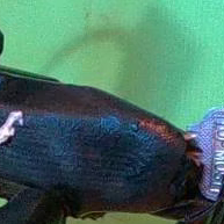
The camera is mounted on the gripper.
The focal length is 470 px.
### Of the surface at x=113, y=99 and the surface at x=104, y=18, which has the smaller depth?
The surface at x=113, y=99

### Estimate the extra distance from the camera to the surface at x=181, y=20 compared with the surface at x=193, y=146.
Approx. 13.9 cm

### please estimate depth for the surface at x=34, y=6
Approx. 31.1 cm

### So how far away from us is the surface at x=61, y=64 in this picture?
Approx. 29.8 cm

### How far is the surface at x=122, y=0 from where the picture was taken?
Approx. 26.2 cm

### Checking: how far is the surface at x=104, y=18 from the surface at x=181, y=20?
Approx. 5.1 cm

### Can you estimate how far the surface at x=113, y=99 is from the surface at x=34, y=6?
Approx. 21.7 cm

